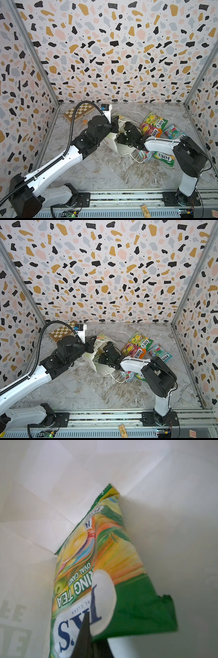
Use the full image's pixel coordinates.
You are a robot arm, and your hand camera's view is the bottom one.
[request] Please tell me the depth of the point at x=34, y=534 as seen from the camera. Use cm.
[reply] The point at x=34, y=534 appears at a camera distance of 16.6 centimetres.
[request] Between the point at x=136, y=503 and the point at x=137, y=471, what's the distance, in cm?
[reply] The real-world distance between the point at x=136, y=503 and the point at x=137, y=471 is approximately 3.2 centimetres.
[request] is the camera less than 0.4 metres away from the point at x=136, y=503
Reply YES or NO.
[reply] YES.
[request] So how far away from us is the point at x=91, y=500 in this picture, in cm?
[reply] In camera coordinates, the point at x=91, y=500 has a depth of 15.4 centimetres.
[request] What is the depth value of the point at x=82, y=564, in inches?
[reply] From the lens, the point at x=82, y=564 is about 5.1 inches away.
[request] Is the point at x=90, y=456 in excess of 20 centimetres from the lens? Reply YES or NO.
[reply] NO.
